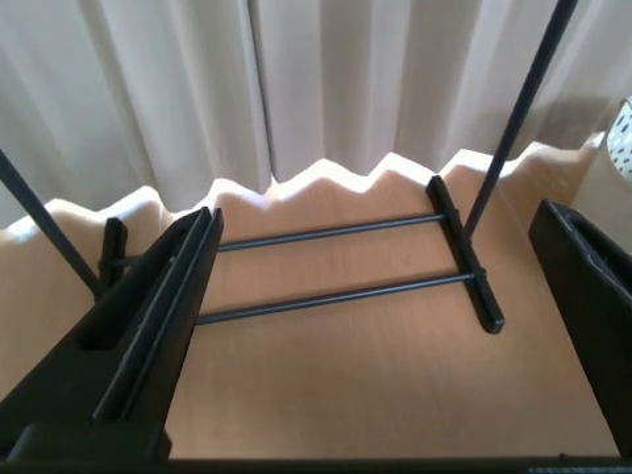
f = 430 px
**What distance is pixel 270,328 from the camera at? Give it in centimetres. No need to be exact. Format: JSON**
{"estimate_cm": 86}

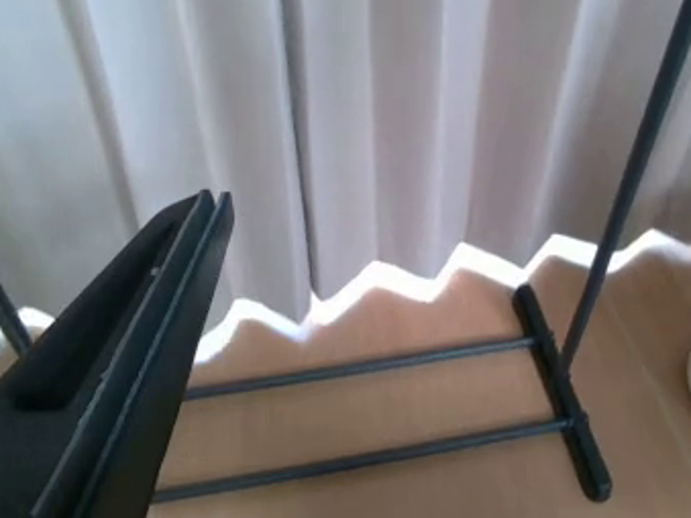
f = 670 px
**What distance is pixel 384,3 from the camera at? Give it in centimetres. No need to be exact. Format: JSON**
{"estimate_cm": 85}

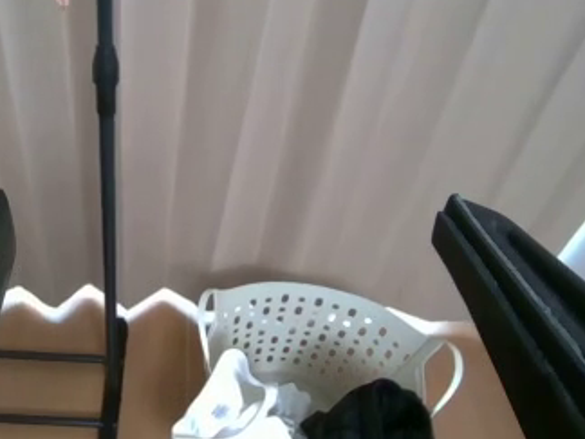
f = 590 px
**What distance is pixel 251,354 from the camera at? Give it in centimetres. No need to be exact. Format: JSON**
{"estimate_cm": 135}

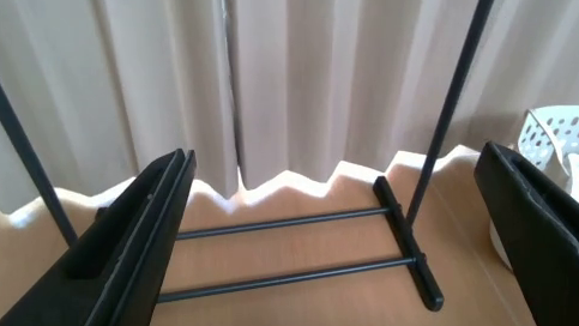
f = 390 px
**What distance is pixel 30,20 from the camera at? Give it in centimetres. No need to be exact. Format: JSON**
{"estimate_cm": 76}

